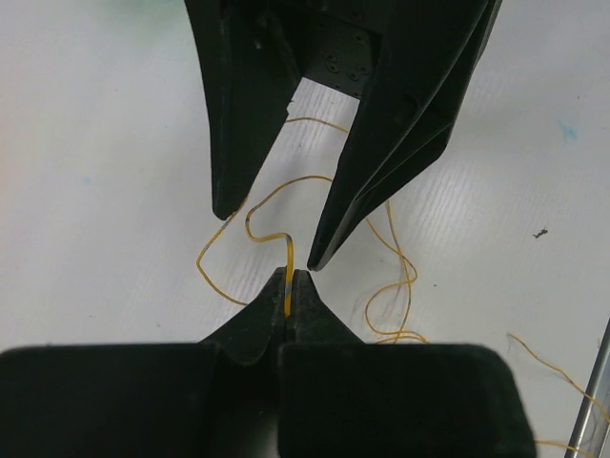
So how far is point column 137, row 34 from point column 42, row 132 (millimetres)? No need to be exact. 108 mm
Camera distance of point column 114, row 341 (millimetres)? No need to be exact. 278 mm
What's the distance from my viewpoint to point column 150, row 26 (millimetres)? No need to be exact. 298 mm
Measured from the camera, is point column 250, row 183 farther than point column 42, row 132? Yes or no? no
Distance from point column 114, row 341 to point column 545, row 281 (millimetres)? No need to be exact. 331 mm
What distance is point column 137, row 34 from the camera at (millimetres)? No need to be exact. 298 mm
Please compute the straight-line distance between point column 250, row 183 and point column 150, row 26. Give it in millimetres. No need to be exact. 217 mm
